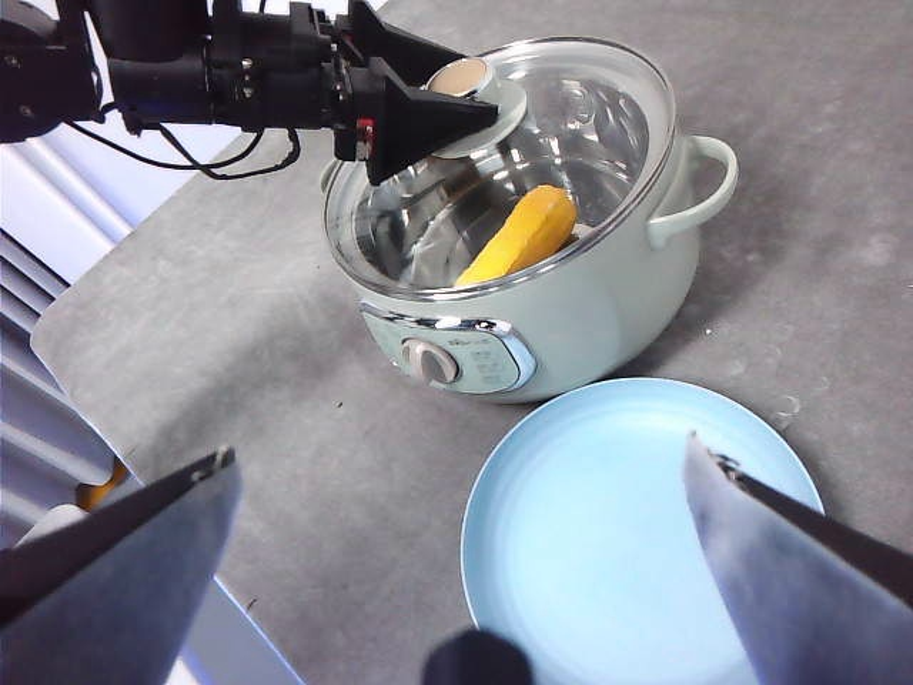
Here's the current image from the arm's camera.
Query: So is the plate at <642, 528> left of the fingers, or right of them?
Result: right
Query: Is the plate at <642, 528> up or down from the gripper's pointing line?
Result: down
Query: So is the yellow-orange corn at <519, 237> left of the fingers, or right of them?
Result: right
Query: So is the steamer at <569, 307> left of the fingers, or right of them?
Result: right
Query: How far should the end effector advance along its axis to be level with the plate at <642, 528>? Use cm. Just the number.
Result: 20.5
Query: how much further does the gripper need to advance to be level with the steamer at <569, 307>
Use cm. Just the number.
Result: 24.5
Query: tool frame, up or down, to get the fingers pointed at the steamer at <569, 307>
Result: down
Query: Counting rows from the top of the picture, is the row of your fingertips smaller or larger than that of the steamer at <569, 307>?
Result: larger
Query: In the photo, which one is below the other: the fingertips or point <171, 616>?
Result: point <171, 616>
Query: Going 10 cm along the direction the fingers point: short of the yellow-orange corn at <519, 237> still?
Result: yes
